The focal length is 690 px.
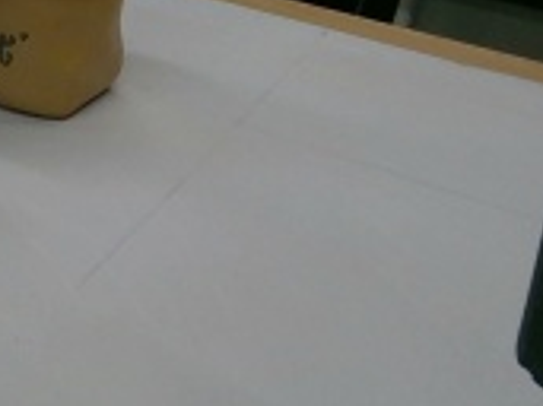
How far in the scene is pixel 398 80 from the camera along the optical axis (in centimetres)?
39.6

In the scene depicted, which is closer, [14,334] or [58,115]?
[14,334]

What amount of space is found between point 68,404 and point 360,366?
3.44 inches

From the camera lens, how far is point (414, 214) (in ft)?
0.94

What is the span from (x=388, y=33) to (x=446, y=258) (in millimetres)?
263

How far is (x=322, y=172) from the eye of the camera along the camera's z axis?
30.0 centimetres

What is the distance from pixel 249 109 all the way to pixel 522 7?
144.7cm

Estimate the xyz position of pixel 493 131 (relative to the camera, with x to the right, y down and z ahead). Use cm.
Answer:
(10.4, -3.4, 36.2)

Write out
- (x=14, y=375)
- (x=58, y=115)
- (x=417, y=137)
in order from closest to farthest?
1. (x=14, y=375)
2. (x=58, y=115)
3. (x=417, y=137)

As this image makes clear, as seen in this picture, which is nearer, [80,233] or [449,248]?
[80,233]

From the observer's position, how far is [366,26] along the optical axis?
1.639 ft

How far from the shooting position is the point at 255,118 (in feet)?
1.08

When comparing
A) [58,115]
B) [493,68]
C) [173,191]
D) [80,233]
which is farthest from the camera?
[493,68]

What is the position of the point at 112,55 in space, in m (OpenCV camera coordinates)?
(-0.072, -0.067, 0.307)

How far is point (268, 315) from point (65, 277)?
66 mm

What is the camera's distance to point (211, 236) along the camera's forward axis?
0.818 ft

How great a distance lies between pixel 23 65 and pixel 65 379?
0.15 metres

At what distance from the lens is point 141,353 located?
0.20 meters

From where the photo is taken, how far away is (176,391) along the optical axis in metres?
0.19

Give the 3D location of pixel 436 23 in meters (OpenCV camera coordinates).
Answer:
(0.367, -0.413, 1.706)

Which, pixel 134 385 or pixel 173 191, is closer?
pixel 134 385

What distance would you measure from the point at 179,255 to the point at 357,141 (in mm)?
125

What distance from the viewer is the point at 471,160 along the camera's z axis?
333 millimetres
